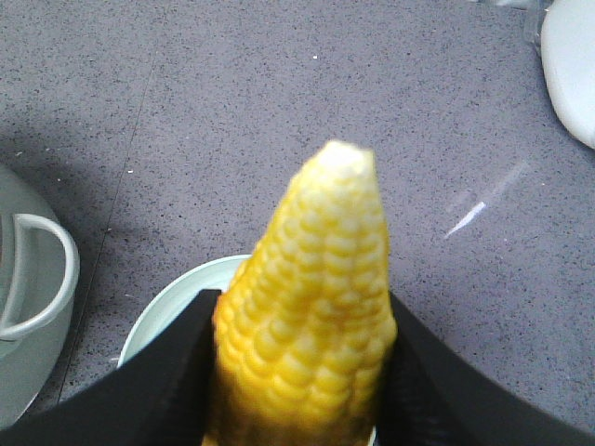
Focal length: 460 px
please estimate depth for the surface at (359, 302)
Report lengths in mm.
Answer: 86 mm
distance camera the surface at (536, 25)
Report lengths in mm.
Answer: 522 mm
Would you say the surface at (285, 301) or the surface at (147, 238) is farther from the camera?
Answer: The surface at (147, 238)
